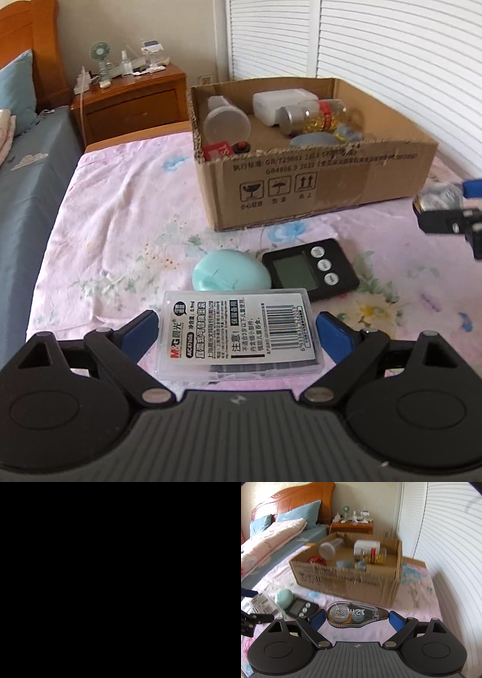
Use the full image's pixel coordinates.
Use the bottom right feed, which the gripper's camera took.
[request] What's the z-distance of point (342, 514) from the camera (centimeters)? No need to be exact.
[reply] Close to 120 centimeters.
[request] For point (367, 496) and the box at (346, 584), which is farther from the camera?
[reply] Point (367, 496) is the more distant one.
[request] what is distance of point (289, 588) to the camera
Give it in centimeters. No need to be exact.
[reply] Looks like 27 centimeters.
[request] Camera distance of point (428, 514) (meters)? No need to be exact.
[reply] Close to 0.44 meters.
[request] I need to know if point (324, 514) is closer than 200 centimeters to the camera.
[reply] Yes.
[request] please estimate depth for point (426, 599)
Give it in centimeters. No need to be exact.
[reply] It's roughly 24 centimeters from the lens.
